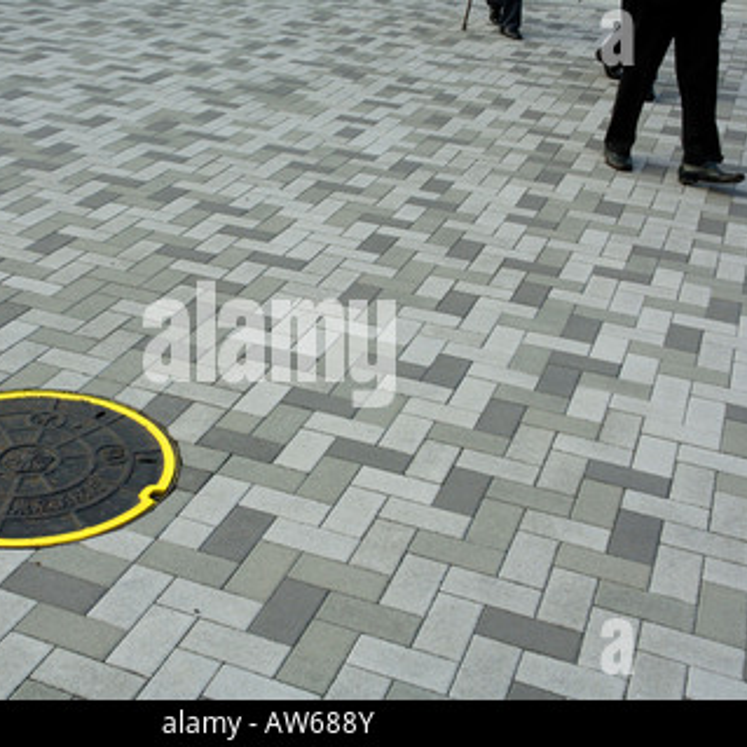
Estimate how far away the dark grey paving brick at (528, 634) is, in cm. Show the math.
Edges: (477, 619), (580, 649)
Physical size ~ 35.0 cm
Apparent size = sqrt((580 - 477)**2 + (649 - 619)**2) = 107 px
Focal length ~ 1150 px
Distance from the camera = focal length * physical size / apparent size = 1150 * 35.0 / 107 = 376.2 cm
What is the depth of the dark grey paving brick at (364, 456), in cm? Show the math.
Edges: (330, 446), (409, 465)
Physical size ~ 33.3 cm
Apparent size = sqrt((409 - 330)**2 + (465 - 446)**2) = 81 px
Distance from the camera = focal length * physical size / apparent size = 1150 * 33.3 / 81 = 472.8 cm
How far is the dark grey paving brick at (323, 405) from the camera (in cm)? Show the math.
Edges: (285, 395), (355, 412)
Physical size ~ 31.7 cm
Apparent size = sqrt((355 - 285)**2 + (412 - 395)**2) = 72 px
Distance from the camera = focal length * physical size / apparent size = 1150 * 31.7 / 72 = 506.3 cm
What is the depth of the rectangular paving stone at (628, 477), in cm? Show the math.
Edges: (586, 466), (670, 490)
Physical size ~ 35.2 cm
Apparent size = sqrt((670 - 586)**2 + (490 - 466)**2) = 87 px
Distance from the camera = focal length * physical size / apparent size = 1150 * 35.2 / 87 = 465.3 cm
